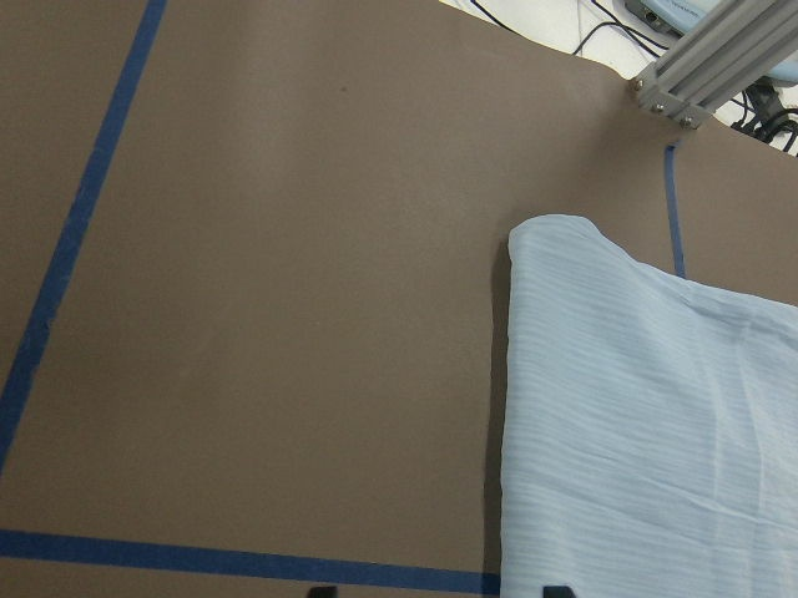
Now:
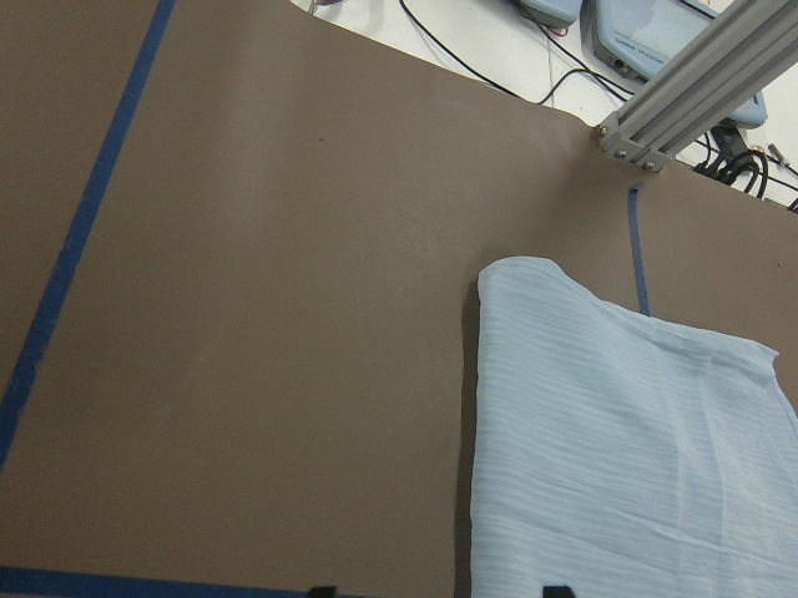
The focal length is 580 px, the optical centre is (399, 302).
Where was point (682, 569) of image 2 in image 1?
[718, 541]
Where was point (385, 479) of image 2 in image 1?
[413, 444]
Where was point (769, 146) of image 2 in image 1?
out of view
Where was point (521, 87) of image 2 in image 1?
[550, 38]
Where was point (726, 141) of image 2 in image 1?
[762, 101]
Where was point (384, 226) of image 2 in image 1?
[410, 181]
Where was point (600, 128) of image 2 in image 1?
[636, 81]
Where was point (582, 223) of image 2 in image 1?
[617, 181]
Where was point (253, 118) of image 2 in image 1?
[272, 66]
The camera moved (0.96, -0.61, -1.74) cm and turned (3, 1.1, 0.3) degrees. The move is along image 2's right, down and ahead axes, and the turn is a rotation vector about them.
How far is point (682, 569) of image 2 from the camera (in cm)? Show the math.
Match in image 1: (718, 541)
Lens distortion: small
Without the rotation = (718, 541) rotated by (-3, -1.1, -0.3) degrees = (712, 573)
Disparity in x = 712 - 682 = 30 px
Pixels from centre = 712 - 399 = 313 px
Depth = (focal length * move right - pixels from centre * move ahead) / disparity = (580 * 0.96 - 313 * (-1.74)) / 30 = (556.8 - (-544.62)) / 30 = 1101.42 / 30 = 36.7 cm
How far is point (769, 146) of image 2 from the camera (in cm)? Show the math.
Match in image 1: out of view, so can't triangulate
Estimated depth ≈ 85.6 cm
